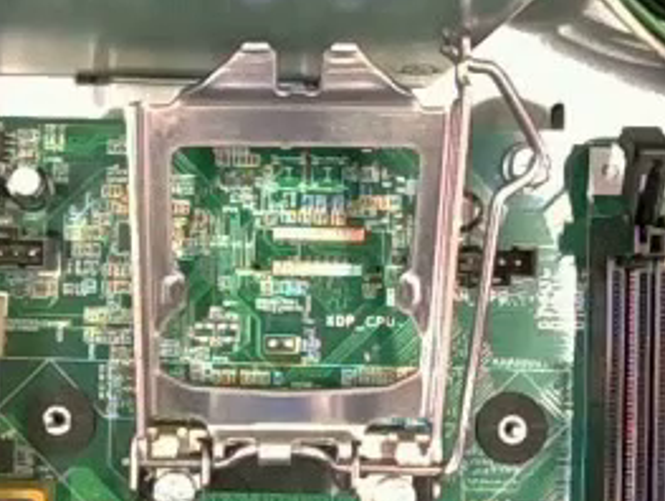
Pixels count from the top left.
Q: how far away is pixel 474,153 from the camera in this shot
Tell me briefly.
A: Depth: 6.7 inches.
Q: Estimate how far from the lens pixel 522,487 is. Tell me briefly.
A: 6.7 inches, roughly.
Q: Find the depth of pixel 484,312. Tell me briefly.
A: Approximately 6.3 inches.
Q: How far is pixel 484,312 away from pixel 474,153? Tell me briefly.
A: The distance is about 1.1 inches.
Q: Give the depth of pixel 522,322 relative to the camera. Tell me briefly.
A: 6.8 inches, roughly.
